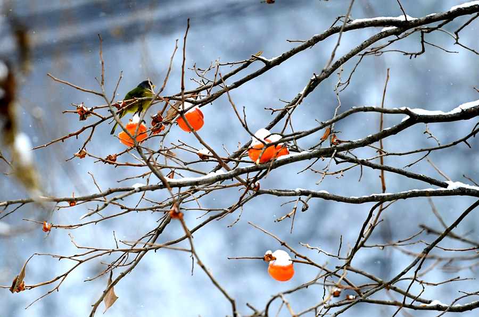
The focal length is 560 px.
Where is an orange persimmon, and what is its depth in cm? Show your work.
Pixel: (269, 149)
Edge pixels: (249, 147), (287, 147)
Size in pixels = 287 - 249 = 38 px
Physical size ≈ 5.7 cm
Depth = focal length × physical size / size in pixels = 560 × 5.7 / 38 = 84.0 cm
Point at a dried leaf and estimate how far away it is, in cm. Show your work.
Pixel: (109, 295)
Edge pixels: (106, 311), (112, 272)
Size in pixels = √((112 - 106)² + (311 - 272)²) = 39 px
Physical size ≈ 6.7 cm
Depth = focal length × physical size / size in pixels = 560 × 6.7 / 39 = 96.2 cm
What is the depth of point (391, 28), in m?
1.078
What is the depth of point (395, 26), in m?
1.083
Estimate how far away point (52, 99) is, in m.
0.836
